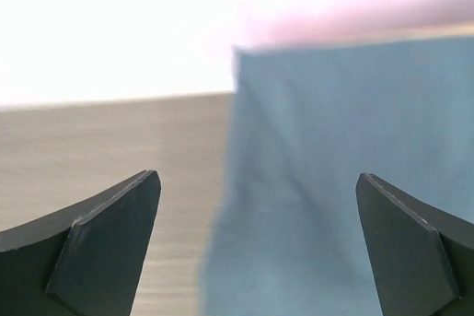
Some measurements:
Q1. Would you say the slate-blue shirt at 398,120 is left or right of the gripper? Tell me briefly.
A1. Should be right.

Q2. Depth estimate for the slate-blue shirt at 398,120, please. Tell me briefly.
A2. About 276 mm.

